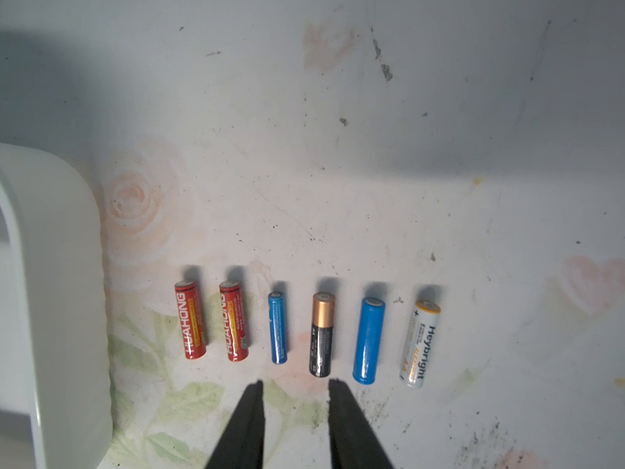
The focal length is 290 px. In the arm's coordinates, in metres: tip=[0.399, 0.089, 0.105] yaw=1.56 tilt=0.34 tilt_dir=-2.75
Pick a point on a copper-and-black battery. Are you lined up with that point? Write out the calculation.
Copper-and-black battery: at (323, 299)
Where the gripper would land: (307, 287)
Error right in the picture ≈ 0.011 m
Error up in the picture ≈ -0.003 m
Picture right, in the arm's axes = (cos(yaw), sin(yaw)) = (cos(1.56), sin(1.56)) = (0.011, 1.000)
Picture up, in the arm's axes = (-sin(yaw), cos(yaw)) = (-1.000, 0.011)
Move = error right * picture right + error up * picture up = 0.011 * (0.011, 1.000) + (-0.003) * (-1.000, 0.011) = (0.003, 0.011) m
Target = tip + move = (0.399, 0.089) + (0.003, 0.011) = (0.402, 0.100) m
Length of the move = sqrt(0.003^2 + 0.011^2) = 0.011 m
Lined up (within 0.02 m)? 0.011 < 0.02, so yes
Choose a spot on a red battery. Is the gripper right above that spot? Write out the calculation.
Red battery: at (229, 288)
Where the gripper would land: (307, 287)
Error right in the picture ≈ -0.047 m
Error up in the picture ≈ 0.001 m
Picture right, in the arm's axes = (cos(yaw), sin(yaw)) = (cos(1.56), sin(1.56)) = (0.011, 1.000)
Picture up, in the arm's axes = (-sin(yaw), cos(yaw)) = (-1.000, 0.011)
Move = error right * picture right + error up * picture up = -0.047 * (0.011, 1.000) + 0.001 * (-1.000, 0.011) = (-0.002, -0.047) m
Target = tip + move = (0.399, 0.089) + (-0.002, -0.047) = (0.397, 0.042) m
Length of the move = sqrt((-0.002)^2 + (-0.047)^2) = 0.047 m
Lined up (within 0.02 m)? 0.047 >= 0.02, so no
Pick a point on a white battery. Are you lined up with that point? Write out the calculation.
White battery: at (426, 312)
Where the gripper would land: (307, 287)
Error right in the picture ≈ 0.070 m
Error up in the picture ≈ -0.005 m
Picture right, in the arm's axes = (cos(yaw), sin(yaw)) = (cos(1.56), sin(1.56)) = (0.011, 1.000)
Picture up, in the arm's axes = (-sin(yaw), cos(yaw)) = (-1.000, 0.011)
Move = error right * picture right + error up * picture up = 0.070 * (0.011, 1.000) + (-0.005) * (-1.000, 0.011) = (0.006, 0.070) m
Target = tip + move = (0.399, 0.089) + (0.006, 0.070) = (0.405, 0.159) m
Length of the move = sqrt(0.006^2 + 0.070^2) = 0.070 m
Lined up (within 0.02 m)? 0.070 >= 0.02, so no
